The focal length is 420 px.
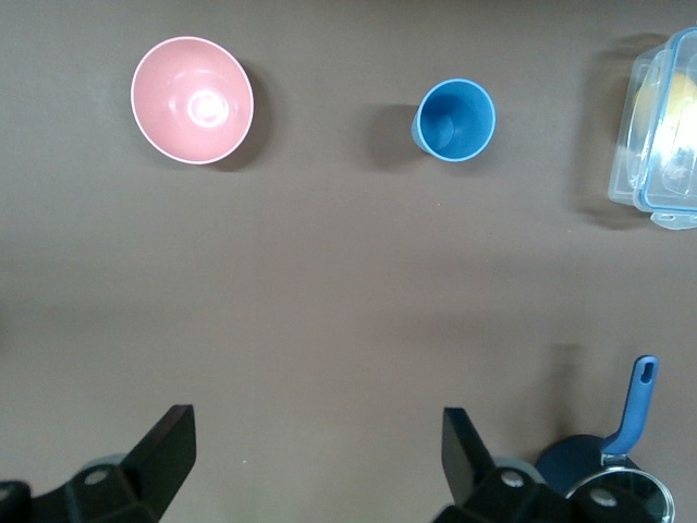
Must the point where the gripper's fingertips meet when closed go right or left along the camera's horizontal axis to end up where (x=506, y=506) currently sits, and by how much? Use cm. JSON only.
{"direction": "right", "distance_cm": 4.6}

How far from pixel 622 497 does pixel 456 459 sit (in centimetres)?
4.6

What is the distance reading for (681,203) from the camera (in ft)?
1.654

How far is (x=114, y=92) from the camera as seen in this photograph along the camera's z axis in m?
0.515

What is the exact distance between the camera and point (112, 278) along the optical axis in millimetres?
564

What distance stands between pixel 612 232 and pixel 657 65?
0.694 ft

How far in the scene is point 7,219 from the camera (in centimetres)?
54.1

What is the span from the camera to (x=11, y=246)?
549 millimetres

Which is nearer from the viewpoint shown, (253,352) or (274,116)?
(274,116)

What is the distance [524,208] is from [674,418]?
425 mm

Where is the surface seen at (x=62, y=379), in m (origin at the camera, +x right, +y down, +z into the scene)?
(-0.409, 0.165, 0.591)

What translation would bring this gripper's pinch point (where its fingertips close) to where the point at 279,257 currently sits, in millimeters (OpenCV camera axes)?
(-86, -67, 405)

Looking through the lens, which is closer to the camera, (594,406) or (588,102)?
(588,102)

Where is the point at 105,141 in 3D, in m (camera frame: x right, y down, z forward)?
(-0.310, -0.154, 0.527)

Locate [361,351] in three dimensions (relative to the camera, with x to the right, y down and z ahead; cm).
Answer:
(1.4, 12.6, 60.2)

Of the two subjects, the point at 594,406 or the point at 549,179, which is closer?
the point at 549,179

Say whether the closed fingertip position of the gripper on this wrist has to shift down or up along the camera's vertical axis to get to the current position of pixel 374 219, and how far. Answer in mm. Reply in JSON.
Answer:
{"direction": "up", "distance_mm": 118}

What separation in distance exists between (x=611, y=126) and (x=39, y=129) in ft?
2.406

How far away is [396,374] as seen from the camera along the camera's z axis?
0.613 meters

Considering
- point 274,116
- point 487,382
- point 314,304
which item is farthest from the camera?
point 487,382

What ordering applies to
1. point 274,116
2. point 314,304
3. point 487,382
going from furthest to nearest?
point 487,382, point 314,304, point 274,116

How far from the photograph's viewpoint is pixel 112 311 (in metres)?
0.574

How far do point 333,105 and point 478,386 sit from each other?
17.56 inches

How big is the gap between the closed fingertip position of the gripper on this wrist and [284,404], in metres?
0.483

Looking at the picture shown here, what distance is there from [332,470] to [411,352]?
224 mm

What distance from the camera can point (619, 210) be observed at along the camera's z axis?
57.7cm

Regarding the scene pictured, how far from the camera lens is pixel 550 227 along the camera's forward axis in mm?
577
